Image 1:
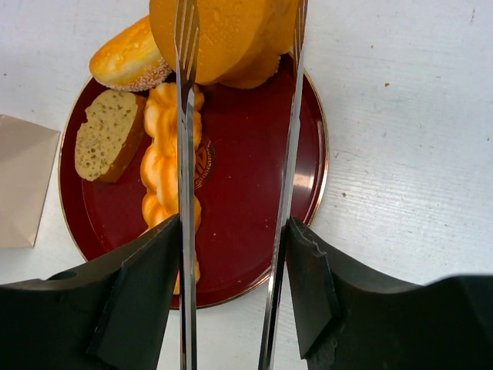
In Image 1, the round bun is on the left.
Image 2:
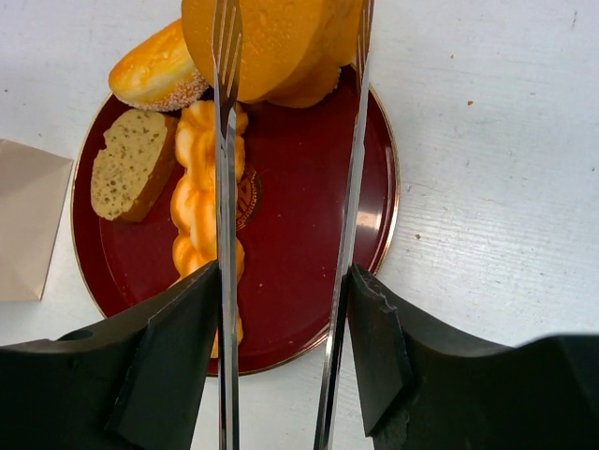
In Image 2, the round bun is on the left.
